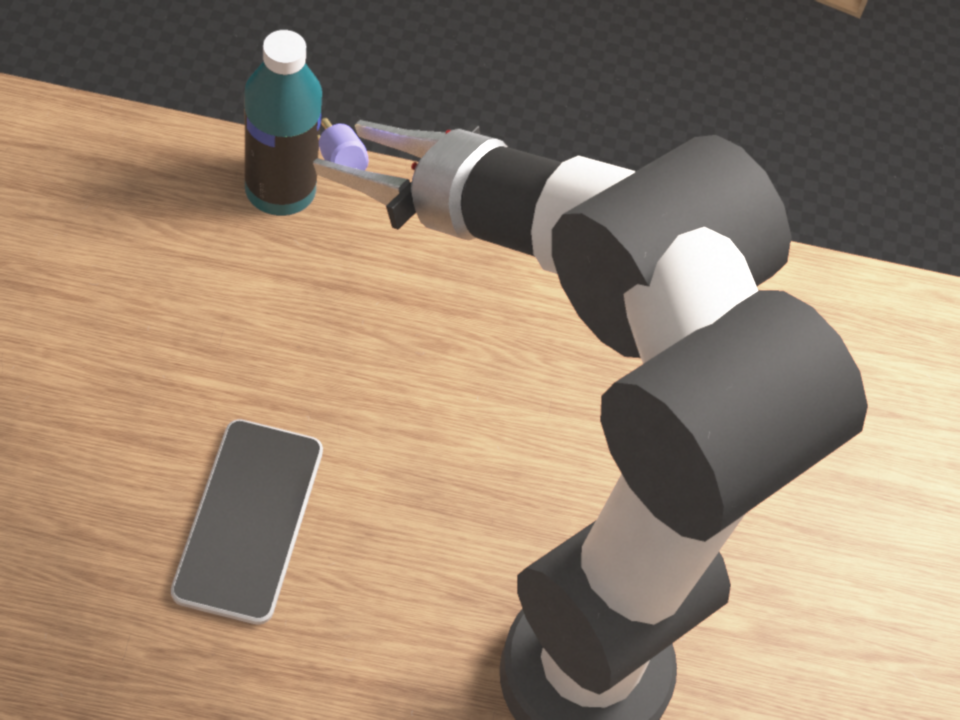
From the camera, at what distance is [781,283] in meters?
1.43

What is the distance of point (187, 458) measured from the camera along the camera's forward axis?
1285 millimetres

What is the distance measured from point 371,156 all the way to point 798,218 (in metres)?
1.30

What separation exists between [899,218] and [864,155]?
0.12 m

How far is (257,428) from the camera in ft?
4.25

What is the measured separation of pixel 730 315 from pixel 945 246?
183.3cm

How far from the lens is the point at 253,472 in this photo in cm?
127.6

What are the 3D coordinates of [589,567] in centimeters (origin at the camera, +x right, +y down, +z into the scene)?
(6.4, 12.2, 104.8)

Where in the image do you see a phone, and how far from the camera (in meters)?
(247, 522), 1.255 meters

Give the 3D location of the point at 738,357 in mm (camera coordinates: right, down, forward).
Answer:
(124, -1, 855)

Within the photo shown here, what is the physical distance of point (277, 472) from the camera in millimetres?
1278

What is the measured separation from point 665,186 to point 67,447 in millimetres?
534

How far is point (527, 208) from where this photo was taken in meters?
1.01

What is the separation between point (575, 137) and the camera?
2.65 meters

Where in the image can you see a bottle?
(282, 128)

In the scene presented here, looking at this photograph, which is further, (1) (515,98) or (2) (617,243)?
(1) (515,98)

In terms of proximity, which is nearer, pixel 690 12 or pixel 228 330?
pixel 228 330

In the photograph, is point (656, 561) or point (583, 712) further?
point (583, 712)

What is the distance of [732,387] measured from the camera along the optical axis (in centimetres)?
84.6
